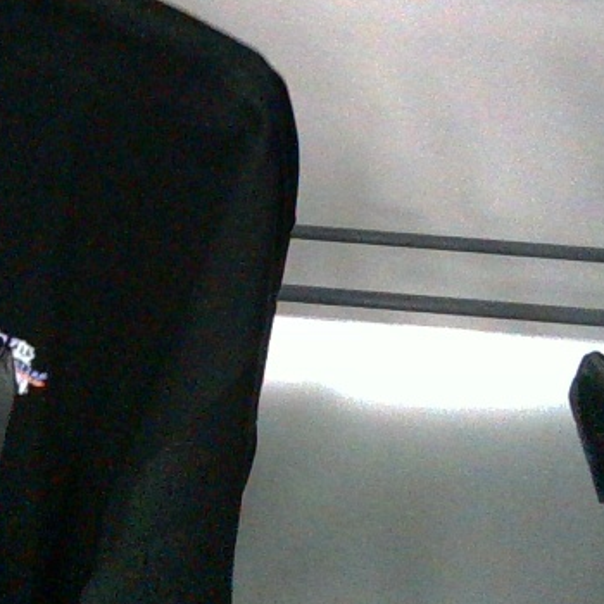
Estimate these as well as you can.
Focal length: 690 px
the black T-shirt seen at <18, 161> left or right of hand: left
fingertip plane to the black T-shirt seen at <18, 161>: 15.6 cm
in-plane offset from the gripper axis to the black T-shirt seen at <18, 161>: left: 8.6 cm, down: 3.5 cm
